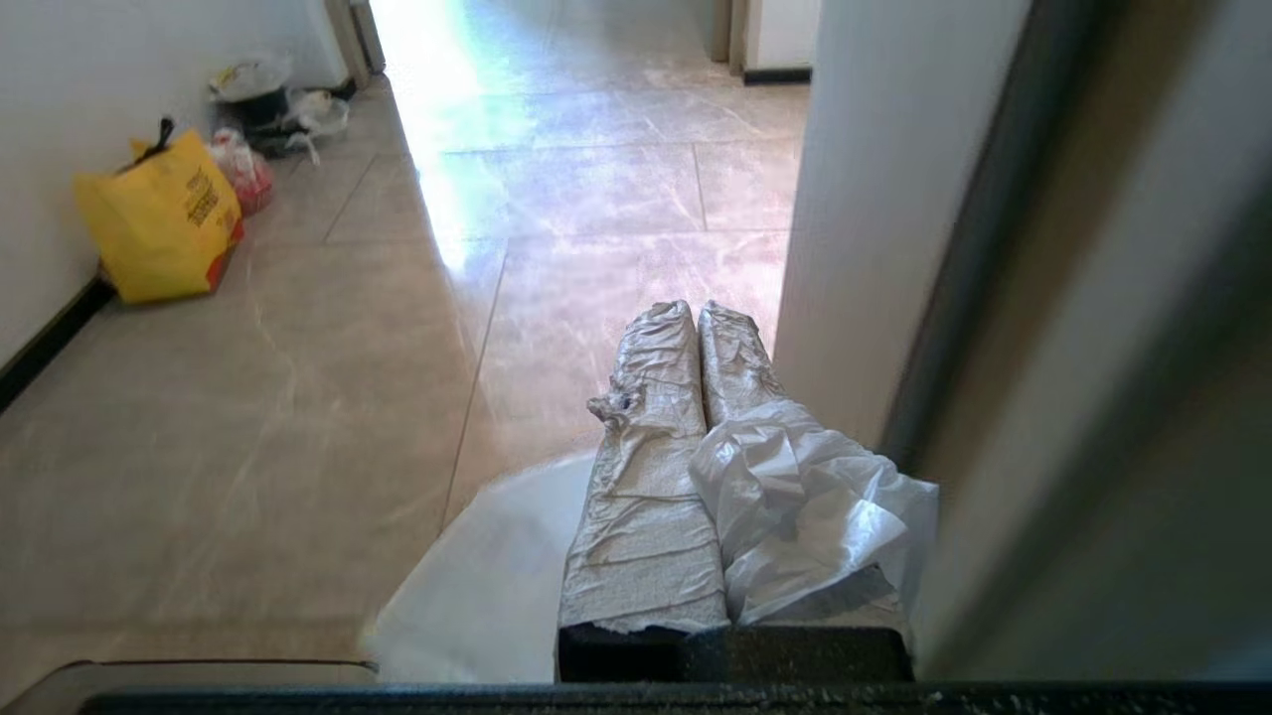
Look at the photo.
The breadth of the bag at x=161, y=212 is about 27.0 cm.
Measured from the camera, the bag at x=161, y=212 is 114.8 cm away.
